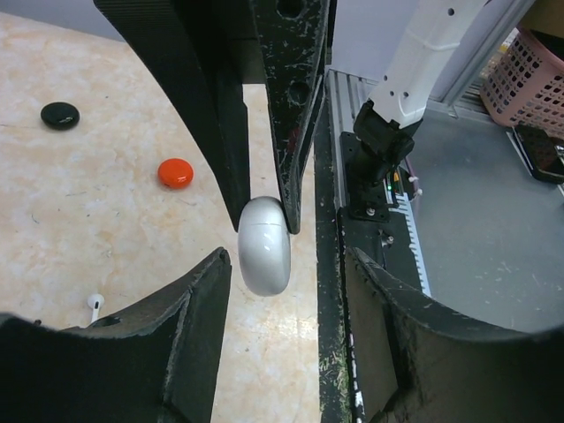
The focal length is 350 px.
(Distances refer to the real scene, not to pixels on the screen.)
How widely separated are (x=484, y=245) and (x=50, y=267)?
62.8 centimetres

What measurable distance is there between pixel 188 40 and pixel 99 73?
0.605 m

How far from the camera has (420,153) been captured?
676mm

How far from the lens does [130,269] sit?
0.413m

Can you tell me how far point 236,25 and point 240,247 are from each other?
8.7cm

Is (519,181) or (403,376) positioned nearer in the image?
(403,376)

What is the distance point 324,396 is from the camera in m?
0.384

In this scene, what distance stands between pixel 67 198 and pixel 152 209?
0.106 meters

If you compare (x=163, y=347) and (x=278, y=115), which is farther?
(x=278, y=115)

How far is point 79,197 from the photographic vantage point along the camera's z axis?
0.452 metres

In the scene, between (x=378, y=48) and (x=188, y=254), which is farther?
(x=378, y=48)

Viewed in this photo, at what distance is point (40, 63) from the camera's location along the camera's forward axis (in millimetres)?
580

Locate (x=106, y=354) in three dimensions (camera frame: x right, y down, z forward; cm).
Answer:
(-2.4, 2.0, 4.7)

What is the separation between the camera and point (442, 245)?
0.548 m

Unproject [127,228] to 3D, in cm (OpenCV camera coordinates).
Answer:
(-19.8, 2.2, 44.3)

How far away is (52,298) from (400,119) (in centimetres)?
46.4

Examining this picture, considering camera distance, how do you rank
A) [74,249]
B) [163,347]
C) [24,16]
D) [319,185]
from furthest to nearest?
[24,16] > [319,185] > [74,249] > [163,347]

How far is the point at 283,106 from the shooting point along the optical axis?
12.4 centimetres

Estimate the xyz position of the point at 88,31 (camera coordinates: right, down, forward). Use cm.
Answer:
(-39.2, -36.6, 70.0)

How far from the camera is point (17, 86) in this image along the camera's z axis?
21.18 inches

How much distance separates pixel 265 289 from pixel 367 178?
449 mm

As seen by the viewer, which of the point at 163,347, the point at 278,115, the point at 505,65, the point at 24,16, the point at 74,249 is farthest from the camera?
the point at 505,65

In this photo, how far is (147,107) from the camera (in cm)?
57.9
